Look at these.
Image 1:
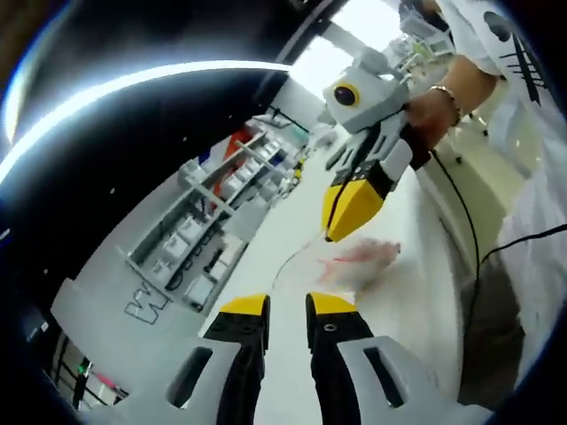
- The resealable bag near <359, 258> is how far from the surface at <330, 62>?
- Roughly 510.3 cm.
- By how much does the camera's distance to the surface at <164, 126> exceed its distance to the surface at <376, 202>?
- The surface at <164, 126> is farther by 211.4 cm.
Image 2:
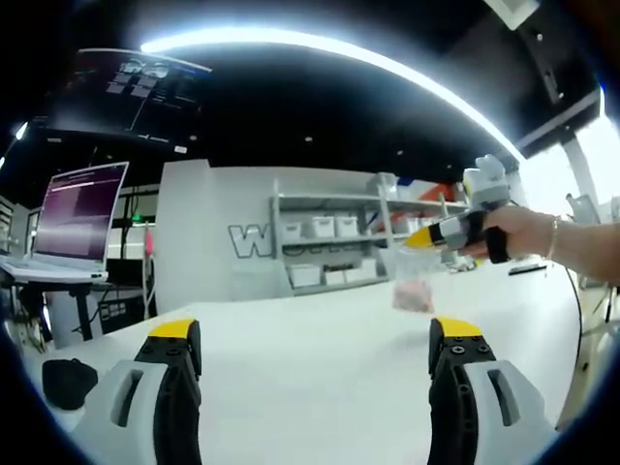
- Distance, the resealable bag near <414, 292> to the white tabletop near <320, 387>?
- 18.6 cm or so.
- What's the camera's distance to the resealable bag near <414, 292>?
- Estimated at 26.8 cm.
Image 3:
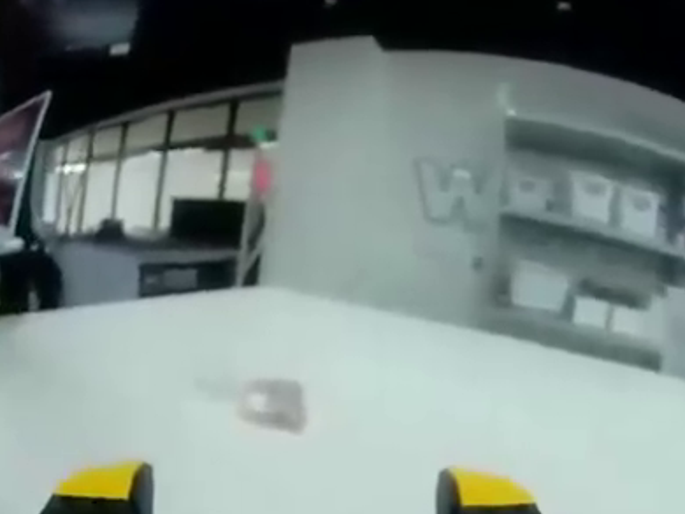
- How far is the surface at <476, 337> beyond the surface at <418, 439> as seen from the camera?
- The surface at <476, 337> is farther by 55.6 cm.
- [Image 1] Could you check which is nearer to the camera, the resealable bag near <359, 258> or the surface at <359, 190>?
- The surface at <359, 190> is in front.
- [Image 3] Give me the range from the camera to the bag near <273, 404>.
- Maybe 33.3 cm.
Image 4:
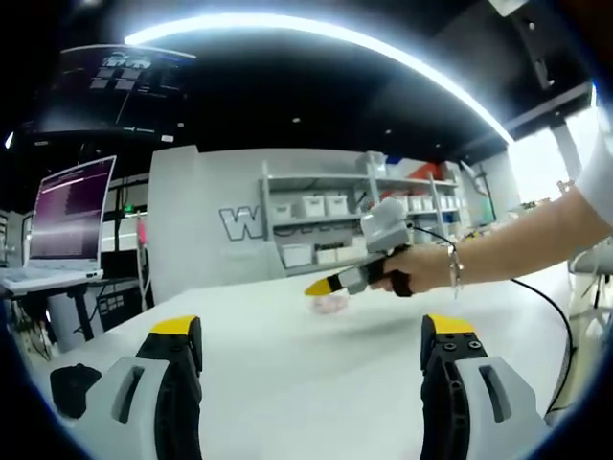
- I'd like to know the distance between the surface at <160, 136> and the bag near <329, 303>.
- Roughly 55.0 cm in a straight line.
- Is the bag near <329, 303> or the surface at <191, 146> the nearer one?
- The bag near <329, 303> sits closer.
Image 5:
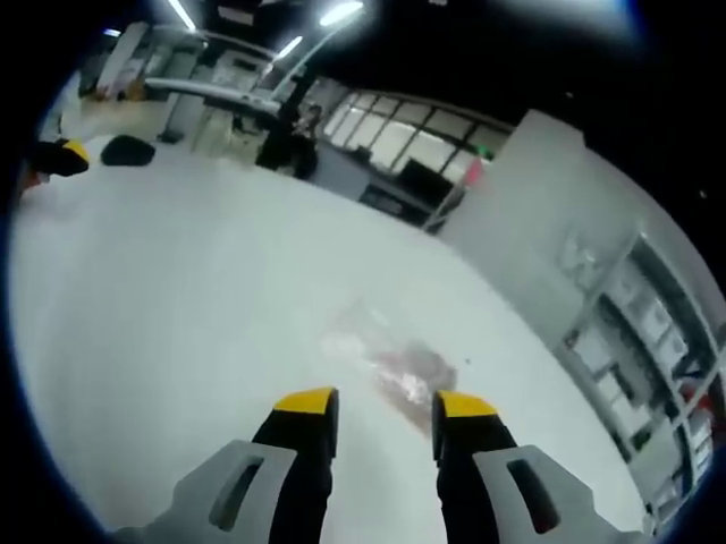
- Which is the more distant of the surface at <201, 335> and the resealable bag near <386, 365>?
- The resealable bag near <386, 365> is further away.
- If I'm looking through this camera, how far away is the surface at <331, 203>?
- Approximately 49.1 cm.
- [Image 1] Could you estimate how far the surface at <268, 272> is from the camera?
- Around 52.4 cm.
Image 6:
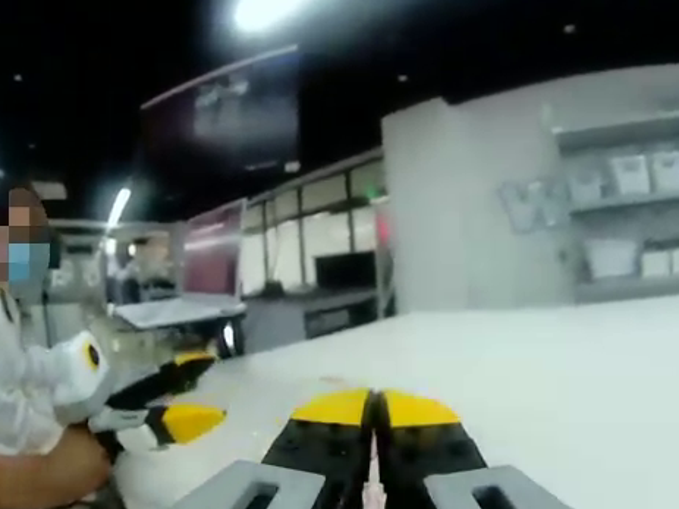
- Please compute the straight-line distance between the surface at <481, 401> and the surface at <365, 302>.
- About 254.2 cm, straight-line.
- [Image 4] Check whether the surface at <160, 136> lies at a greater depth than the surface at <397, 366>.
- yes
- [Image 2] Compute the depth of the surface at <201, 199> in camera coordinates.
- Roughly 259.3 cm from the viewpoint.
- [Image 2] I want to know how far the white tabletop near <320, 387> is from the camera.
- About 17.2 cm.
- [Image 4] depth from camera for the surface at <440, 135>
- The camera is 321.5 cm from the surface at <440, 135>.
